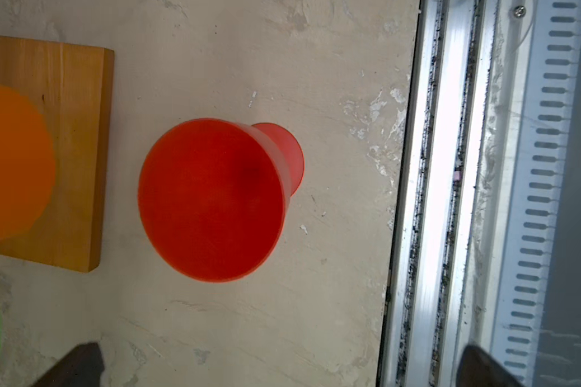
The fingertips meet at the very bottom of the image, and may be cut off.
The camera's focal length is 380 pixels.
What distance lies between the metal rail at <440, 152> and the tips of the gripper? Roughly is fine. approx. 12in
